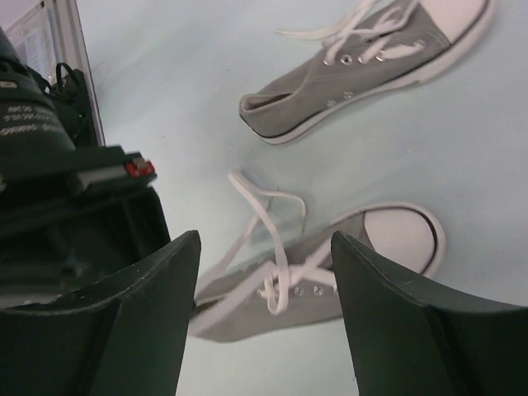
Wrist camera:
1. With the camera turning rightward, would whatever is at the centre of the current view leave the shot earlier or later than the shoe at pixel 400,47?
earlier
2. Which way should the gripper move sideways to bump into the shoe, left or right, from the camera's view?
right
3. Splitting the image down the middle, would the right piece hold less or more of the white toe cap at pixel 400,234 than the left piece?
more
